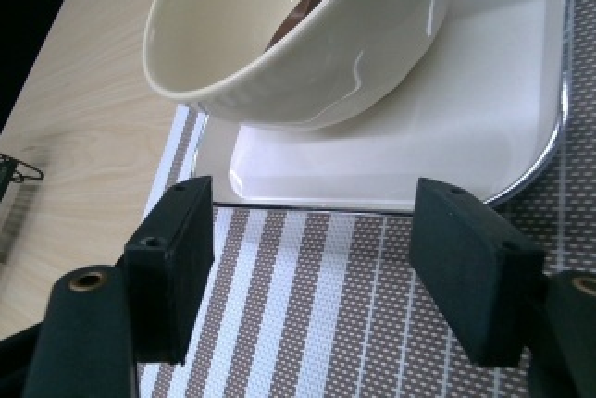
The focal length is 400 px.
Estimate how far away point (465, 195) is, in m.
0.08
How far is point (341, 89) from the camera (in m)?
0.12
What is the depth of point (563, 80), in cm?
11.2
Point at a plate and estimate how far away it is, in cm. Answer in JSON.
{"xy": [463, 128], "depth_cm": 13.2}
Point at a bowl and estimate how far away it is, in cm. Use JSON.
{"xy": [297, 86], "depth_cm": 11.5}
